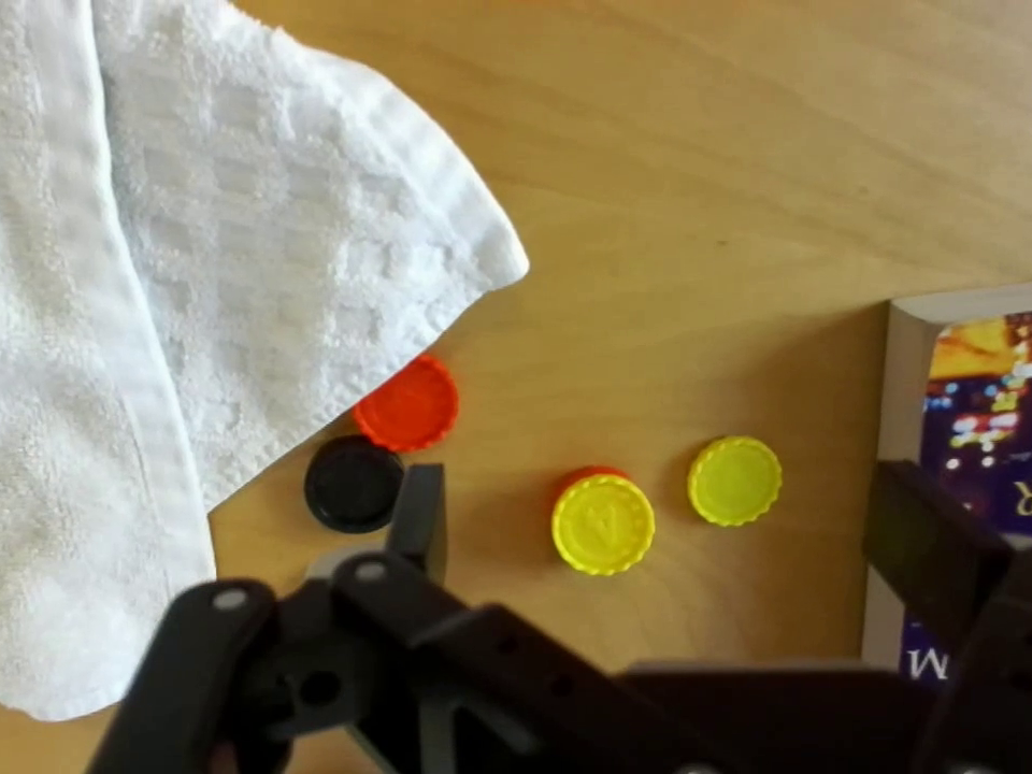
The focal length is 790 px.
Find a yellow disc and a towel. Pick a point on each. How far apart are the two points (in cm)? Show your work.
Yellow disc: pixel (601, 514), depth ≈ 24.8 cm
Towel: pixel (161, 229), depth ≈ 20.8 cm
Difference across the image ≈ 14.5 cm
Depth difference = 24.8 − 20.8 = 4.0 cm
Straight-line distance = √(difference across the image² + depth difference²) = √(14.5² + 4.0²) = 15.0 cm
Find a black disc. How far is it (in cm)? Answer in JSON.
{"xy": [353, 479], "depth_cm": 24.4}
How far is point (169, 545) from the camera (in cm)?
23.8
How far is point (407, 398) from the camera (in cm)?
23.7
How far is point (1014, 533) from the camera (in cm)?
25.5
